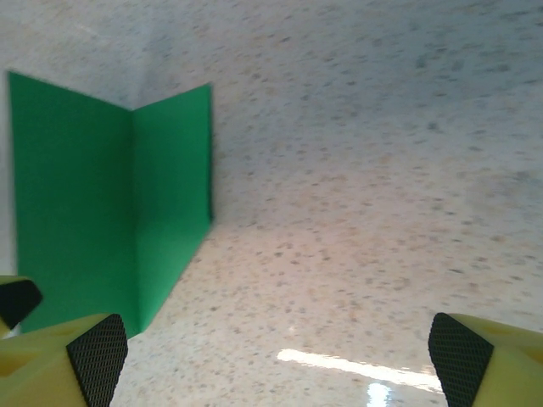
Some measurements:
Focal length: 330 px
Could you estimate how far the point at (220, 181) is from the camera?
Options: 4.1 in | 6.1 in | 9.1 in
9.1 in

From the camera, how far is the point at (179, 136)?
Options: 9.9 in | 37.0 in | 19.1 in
9.9 in

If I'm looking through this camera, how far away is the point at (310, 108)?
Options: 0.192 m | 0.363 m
0.192 m

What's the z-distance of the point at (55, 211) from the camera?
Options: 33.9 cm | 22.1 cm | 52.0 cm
22.1 cm

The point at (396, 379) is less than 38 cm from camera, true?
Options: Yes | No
Yes

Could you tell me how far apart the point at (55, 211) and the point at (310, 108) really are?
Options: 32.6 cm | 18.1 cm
18.1 cm

